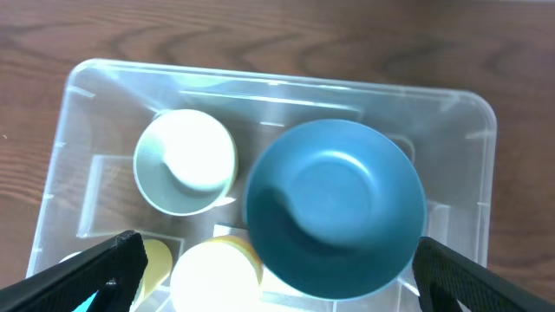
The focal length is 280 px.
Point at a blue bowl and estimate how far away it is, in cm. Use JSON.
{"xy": [336, 199], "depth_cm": 32.8}
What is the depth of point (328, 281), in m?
0.278
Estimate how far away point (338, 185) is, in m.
0.327
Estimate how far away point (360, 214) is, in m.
0.319
